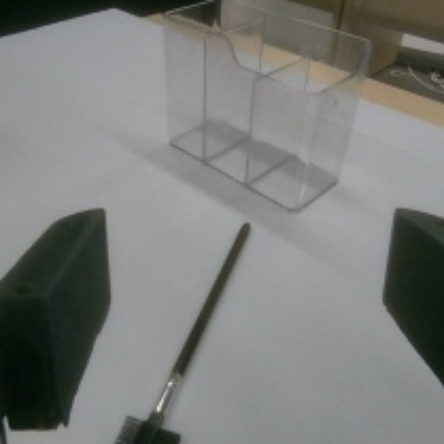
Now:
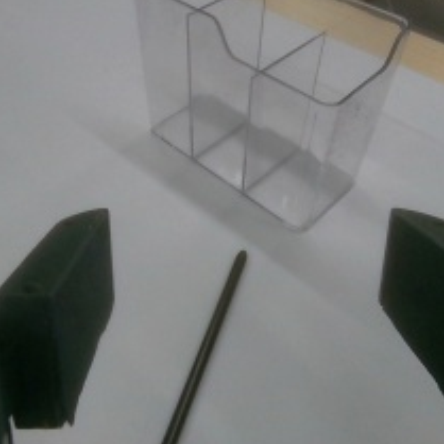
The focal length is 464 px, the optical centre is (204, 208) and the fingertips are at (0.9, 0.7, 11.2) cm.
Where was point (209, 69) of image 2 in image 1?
[220, 83]
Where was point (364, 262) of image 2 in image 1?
[350, 238]
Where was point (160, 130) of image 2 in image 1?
[177, 142]
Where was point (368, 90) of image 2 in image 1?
[343, 89]
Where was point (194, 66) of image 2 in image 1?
[208, 85]
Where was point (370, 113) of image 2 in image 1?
[346, 112]
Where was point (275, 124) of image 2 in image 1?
[271, 137]
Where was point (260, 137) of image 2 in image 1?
[259, 148]
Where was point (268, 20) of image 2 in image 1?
[266, 49]
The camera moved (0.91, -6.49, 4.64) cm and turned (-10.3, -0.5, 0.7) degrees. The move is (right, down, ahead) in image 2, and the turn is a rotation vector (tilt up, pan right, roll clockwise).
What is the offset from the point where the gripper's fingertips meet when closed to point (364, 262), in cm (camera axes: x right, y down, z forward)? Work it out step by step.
In image 1: (350, 238)
Lens distortion: small
Corrected for the turn = (350, 238) rotated by (10.3, 0.5, -0.7) degrees = (355, 152)
Disparity in y = 152 - 262 = -110 px
Pixels from centre = 152 - 208 = -56 px
Depth = (focal length * move down - pixels from centre * move ahead) / disparity = (464 * (-6.49) - (-56) * 4.64) / (-110) = (-3011.36 - (-259.84)) / (-110) = -2751.52 / (-110) = 25.0 cm
Right of the camera = (x - centre x) * depth / focal length = (364 - 204) * 25.0 / 464 = 8.6 cm
Down from the camera = (y - centre y) * depth / focal length = (262 - 208) * 25.0 / 464 = 2.9 cm
Offset = (right, down, depth) - fingertips = (8.6, 2.9, 25.0) - (0.9, 0.7, 11.2) = (7.7, 2.2, 13.8) cm
Is that point where the fingertips would close? no
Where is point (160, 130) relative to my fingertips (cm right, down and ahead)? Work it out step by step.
In image 1: (177, 142)
Lens distortion: small
Corrected for the turn = (177, 142) rotated by (10.3, 0.5, -0.7) degrees = (179, 54)
Disparity in y = 54 - 130 = -76 px
Pixels from centre = 54 - 208 = -154 px
Depth = (focal length * move down - pixels from centre * move ahead) / disparity = (464 * (-6.49) - (-154) * 4.64) / (-76) = (-3011.36 - (-714.56)) / (-76) = -2296.8 / (-76) = 30.2 cm
Right of the camera = (x - centre x) * depth / focal length = (160 - 204) * 30.2 / 464 = -2.9 cm
Down from the camera = (y - centre y) * depth / focal length = (130 - 208) * 30.2 / 464 = -5.1 cm
Offset = (right, down, depth) - fingertips = (-2.9, -5.1, 30.2) - (0.9, 0.7, 11.2) = (-3.8, -5.8, 19.0) cm
Is that point where the fingertips would close? no
